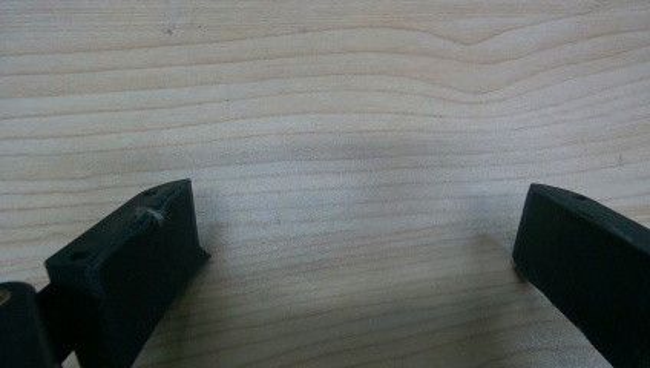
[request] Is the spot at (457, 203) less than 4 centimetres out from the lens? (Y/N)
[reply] N.
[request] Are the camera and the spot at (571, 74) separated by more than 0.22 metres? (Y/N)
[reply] N.
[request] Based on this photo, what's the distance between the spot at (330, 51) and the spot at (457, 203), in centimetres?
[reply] Just about 7.5 centimetres.
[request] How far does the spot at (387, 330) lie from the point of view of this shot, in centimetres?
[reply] 8.9 centimetres.
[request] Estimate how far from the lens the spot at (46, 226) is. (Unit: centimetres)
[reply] Around 10.1 centimetres.
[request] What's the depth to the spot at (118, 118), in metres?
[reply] Depth: 0.117 metres.
